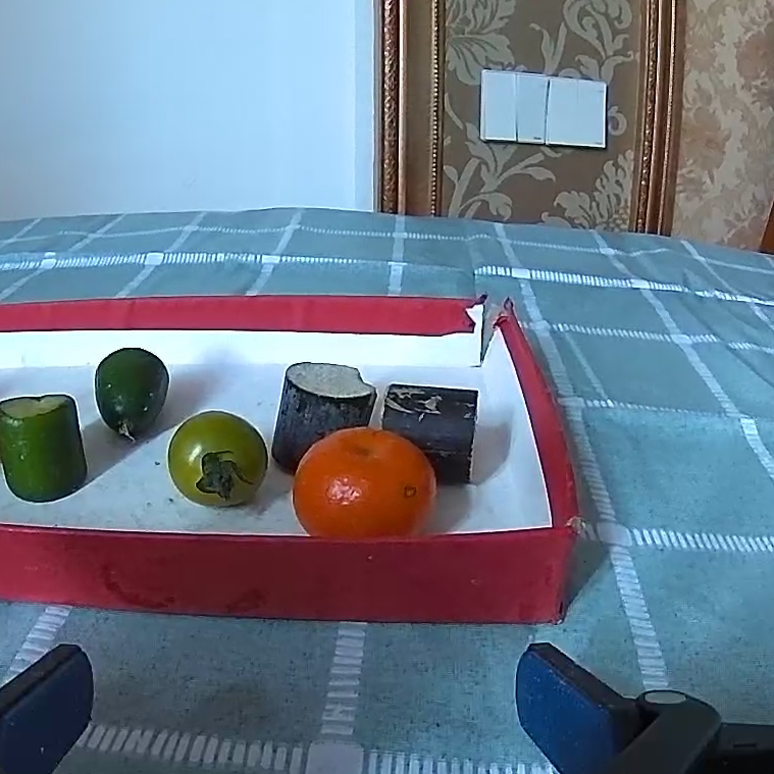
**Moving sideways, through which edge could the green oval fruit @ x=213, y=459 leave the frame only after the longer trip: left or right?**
right

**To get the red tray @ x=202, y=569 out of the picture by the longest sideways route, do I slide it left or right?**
right

